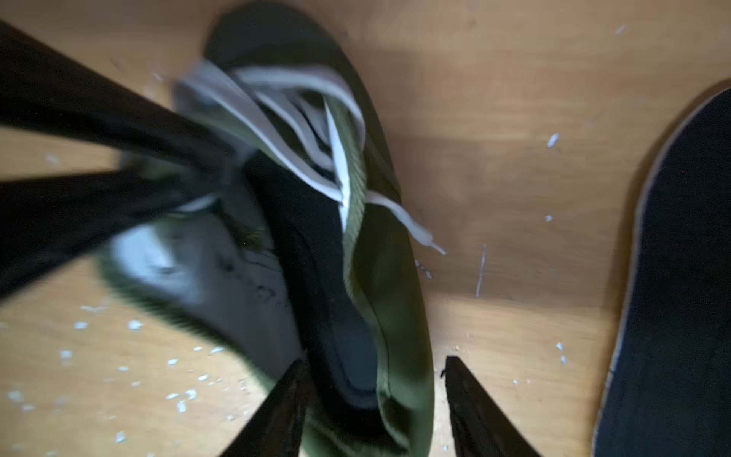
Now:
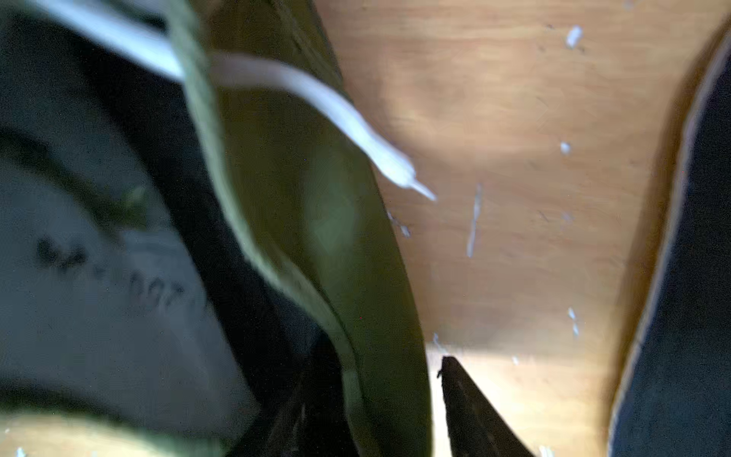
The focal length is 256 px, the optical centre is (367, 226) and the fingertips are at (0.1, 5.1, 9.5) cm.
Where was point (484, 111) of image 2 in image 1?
[488, 192]
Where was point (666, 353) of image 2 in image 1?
[634, 382]
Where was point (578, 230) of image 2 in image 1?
[561, 279]
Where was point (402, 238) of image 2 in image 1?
[426, 280]
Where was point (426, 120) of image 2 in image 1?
[445, 197]
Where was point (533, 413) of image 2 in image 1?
[530, 427]
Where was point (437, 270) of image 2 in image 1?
[451, 305]
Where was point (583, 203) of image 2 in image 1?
[564, 260]
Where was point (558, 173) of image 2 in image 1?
[544, 236]
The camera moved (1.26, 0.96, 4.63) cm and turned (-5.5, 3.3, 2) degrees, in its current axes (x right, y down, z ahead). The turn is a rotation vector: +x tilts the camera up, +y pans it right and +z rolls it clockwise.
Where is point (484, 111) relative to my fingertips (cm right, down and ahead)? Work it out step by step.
Same point in image 1: (488, 192)
Lens distortion: small, but non-square pixels can throw off triangulation
Estimated depth ≈ 11.7 cm
Right of the camera ≈ 5.3 cm
Down from the camera ≈ -4.9 cm
From the fingertips = (right, down, depth) - fingertips = (5.3, -4.9, 11.7) - (0.1, 5.1, 9.5) = (5.2, -10.0, 2.2) cm
Between the fingers? no
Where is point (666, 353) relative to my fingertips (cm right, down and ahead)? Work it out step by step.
Same point in image 1: (634, 382)
Lens distortion: small
Without the rotation = (634, 382) rotated by (5.5, -3.3, -2) degrees = (598, 335)
Parallax in x = 598 - 666 = -68 px
Pixels from centre = 598 - 367 = 231 px
Depth = (focal length · move right - pixels from centre · move ahead) / parallax = (256 · 1.26 - 231 · 4.63) / (-68) = (322.56 - 1069.53) / (-68) = -746.97 / (-68) = 11.0 cm
Right of the camera ≈ 12.9 cm
Down from the camera ≈ 5.1 cm
From the fingertips = (right, down, depth) - fingertips = (12.9, 5.1, 11.0) - (0.1, 5.1, 9.5) = (12.8, 0.0, 1.5) cm
Between the fingers? no
